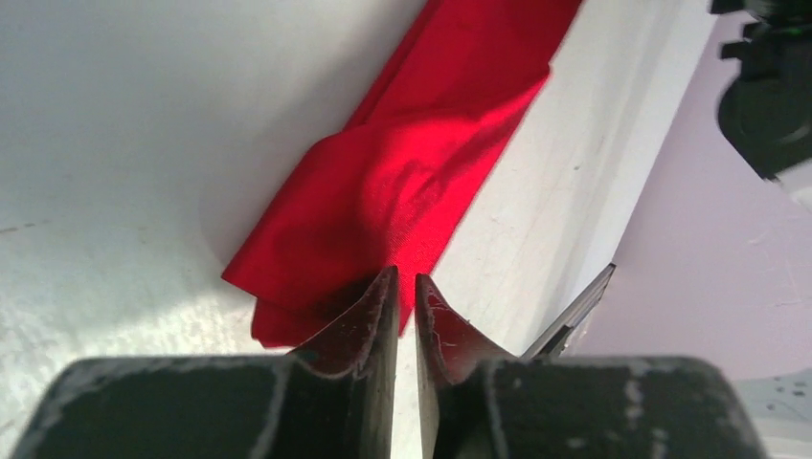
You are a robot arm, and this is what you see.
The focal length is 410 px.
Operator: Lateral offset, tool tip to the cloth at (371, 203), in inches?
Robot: Something like 0.4 in left.
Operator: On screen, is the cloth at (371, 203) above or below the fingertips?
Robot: The cloth at (371, 203) appears above the fingertips in the camera image.
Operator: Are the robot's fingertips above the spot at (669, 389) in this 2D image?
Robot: Yes.
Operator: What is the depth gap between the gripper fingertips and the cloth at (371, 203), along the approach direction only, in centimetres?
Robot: Close to 1.7 cm.
